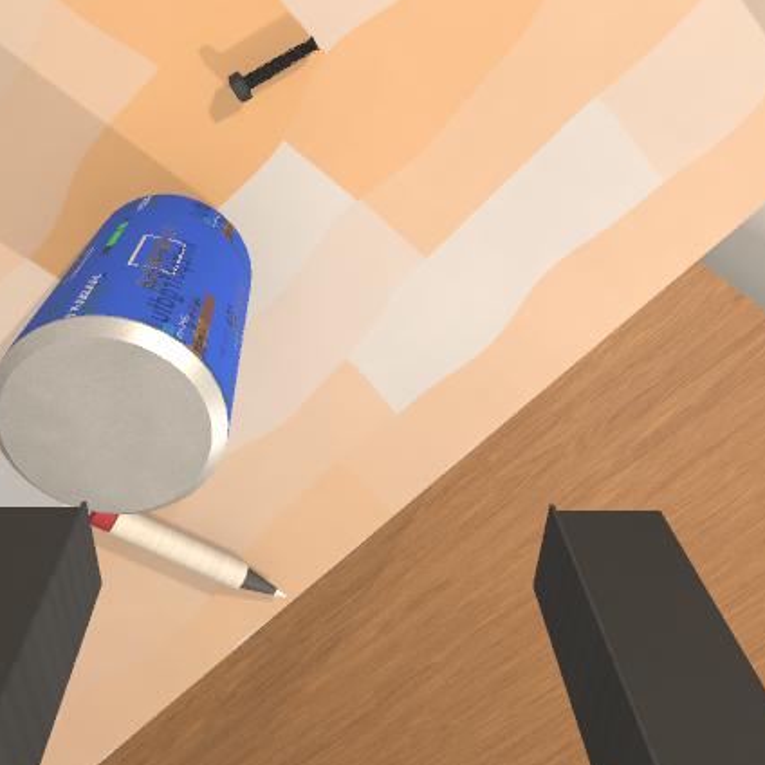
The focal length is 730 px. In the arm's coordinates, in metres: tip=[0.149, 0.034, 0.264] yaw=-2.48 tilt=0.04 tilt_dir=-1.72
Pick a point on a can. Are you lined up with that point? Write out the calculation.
Can: pixel (130, 361)
Spot straight below the gripper: (306, 161)
Gap right in the picture ~ -0.047 m
Gap up in the picture ~ -0.023 m
Picture right, in the arm's axes = (cos(yaw), sin(yaw)) = (cos(-2.48), sin(-2.48)) = (-0.789, -0.614)
Picture up, in the arm's axes = (-sin(yaw), cos(yaw)) = (0.614, -0.789)
Move = gap right * picture right + gap up * picture up = -0.047 * (-0.789, -0.614) + (-0.023) * (0.614, -0.789) = (0.023, 0.047) m
Goal = tip + move = (0.149, 0.034) + (0.023, 0.047) = (0.172, 0.081) m
Distance to move = sqrt(0.023**2 + 0.047**2) = 0.052 m
Lined up (within 0.02 m)? 0.052 >= 0.02, so no
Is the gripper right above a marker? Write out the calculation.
Marker: pixel (183, 551)
Spot straight below the gripper: (306, 161)
Gap right in the picture ~ -0.062 m
Gap up in the picture ~ -0.192 m
Picture right, in the arm's axes = (cos(yaw), sin(yaw)) = (cos(-2.48), sin(-2.48)) = (-0.789, -0.614)
Picture up, in the arm's axes = (-sin(yaw), cos(yaw)) = (0.614, -0.789)
Move = gap right * picture right + gap up * picture up = -0.062 * (-0.789, -0.614) + (-0.192) * (0.614, -0.789) = (-0.069, 0.190) m
Goal = tip + move = (0.149, 0.034) + (-0.069, 0.190) = (0.080, 0.224) m
Distance to move = sqrt((-0.069)**2 + 0.190**2) = 0.202 m
Lined up (within 0.02 m)? 0.202 >= 0.02, so no
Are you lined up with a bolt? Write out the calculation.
Bolt: pixel (269, 69)
Spot straight below the gripper: (306, 161)
Gap right in the picture ~ -0.013 m
Gap up in the picture ~ 0.035 m
Picture right, in the arm's axes = (cos(yaw), sin(yaw)) = (cos(-2.48), sin(-2.48)) = (-0.789, -0.614)
Picture up, in the arm's axes = (-sin(yaw), cos(yaw)) = (0.614, -0.789)
Move = gap right * picture right + gap up * picture up = -0.013 * (-0.789, -0.614) + 0.035 * (0.614, -0.789) = (0.032, -0.020) m
Goal = tip + move = (0.149, 0.034) + (0.032, -0.020) = (0.181, 0.014) m
Distance to move = sqrt(0.032**2 + (-0.020)**2) = 0.038 m
Lined up (within 0.02 m)? 0.038 >= 0.02, so no
